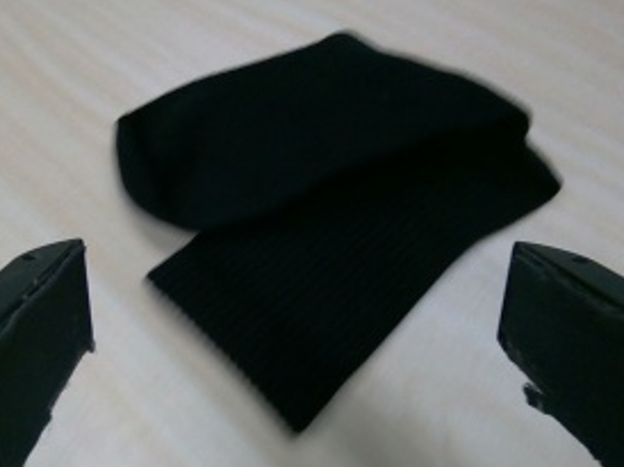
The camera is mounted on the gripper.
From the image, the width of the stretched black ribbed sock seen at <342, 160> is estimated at 14 centimetres.
